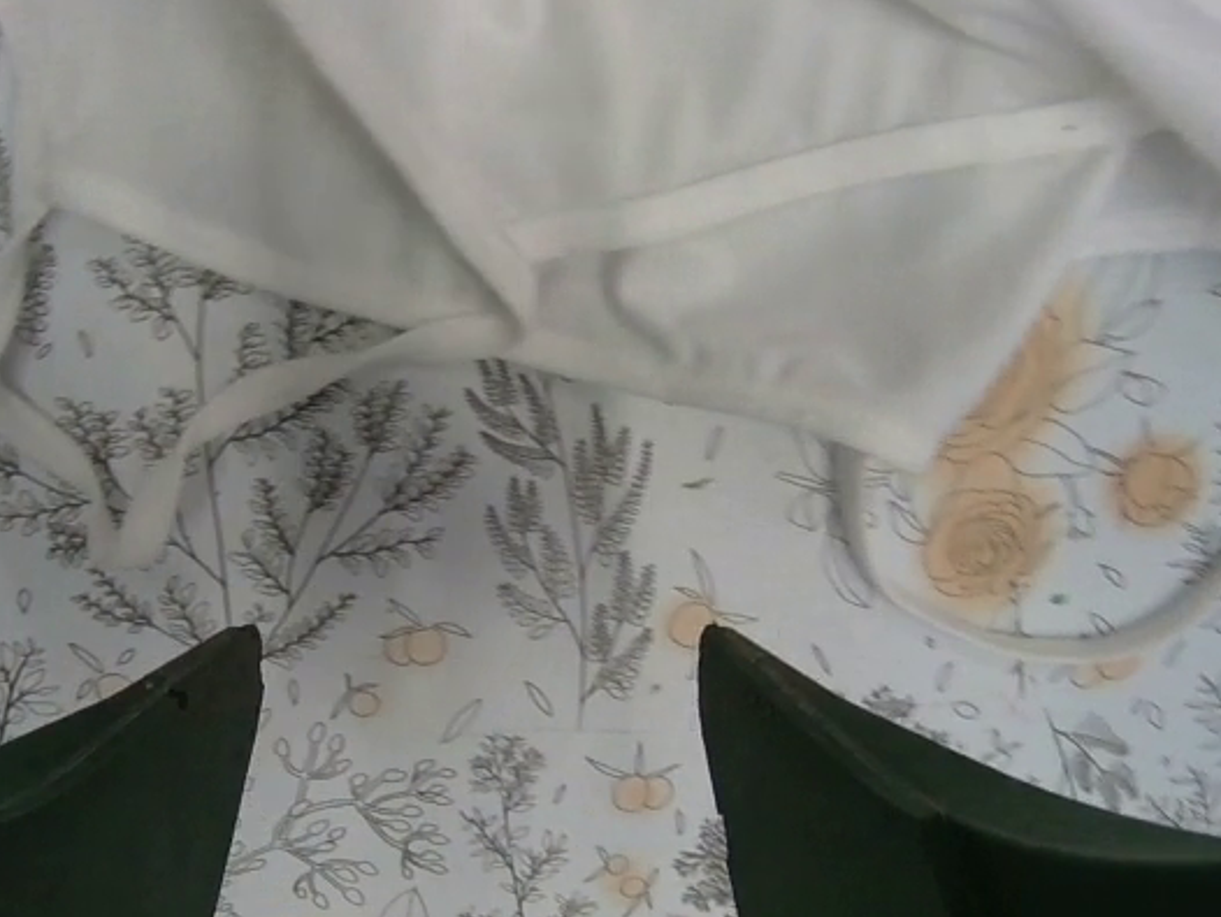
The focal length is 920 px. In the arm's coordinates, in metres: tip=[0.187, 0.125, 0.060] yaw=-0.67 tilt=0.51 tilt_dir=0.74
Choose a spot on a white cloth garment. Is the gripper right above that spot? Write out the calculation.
White cloth garment: at (706, 182)
Where the gripper would land: (458, 533)
Error right in the image ≈ 0.046 m
Error up in the image ≈ 0.069 m
Image right, in the arm's axes = (cos(yaw), sin(yaw)) = (cos(-0.67), sin(-0.67)) = (0.784, -0.621)
Image up, in the arm's axes = (-sin(yaw), cos(yaw)) = (0.621, 0.784)
Move = error right × image right + error up × image up = 0.046 × (0.784, -0.621) + 0.069 × (0.621, 0.784) = (0.079, 0.026) m
Target = tip + move = (0.187, 0.125) + (0.079, 0.026) = (0.266, 0.151) m
Length of the move = √(0.079² + 0.026²) = 0.083 m
Lined up (within 0.02 m)? 0.083 ≥ 0.02, so no
